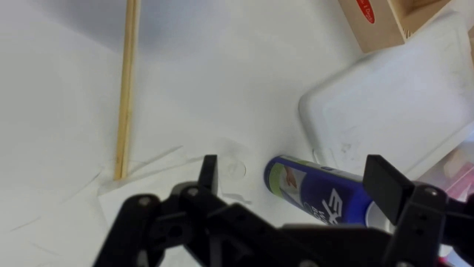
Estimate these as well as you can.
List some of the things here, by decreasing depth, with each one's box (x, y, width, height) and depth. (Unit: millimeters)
- clear plastic container: [417, 134, 57, 132], 424 mm
- white plastic container: [299, 13, 175, 167], 408 mm
- wooden box: [338, 0, 114, 53], 333 mm
- blue marker eraser bottle: [264, 156, 129, 75], 225 mm

